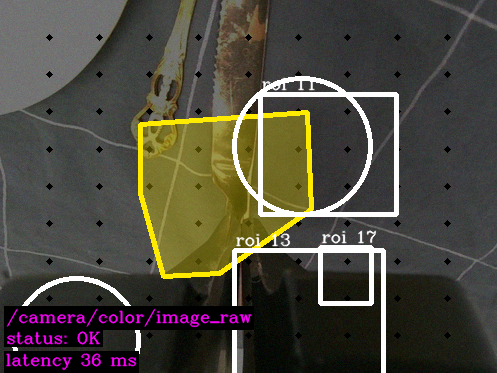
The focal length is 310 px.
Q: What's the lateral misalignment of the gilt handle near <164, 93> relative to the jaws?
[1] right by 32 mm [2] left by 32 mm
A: [2]
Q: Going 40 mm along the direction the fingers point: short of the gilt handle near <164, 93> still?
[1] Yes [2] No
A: [2]
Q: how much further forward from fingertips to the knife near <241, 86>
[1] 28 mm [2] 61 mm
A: [1]
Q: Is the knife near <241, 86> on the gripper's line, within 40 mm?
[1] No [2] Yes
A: [1]
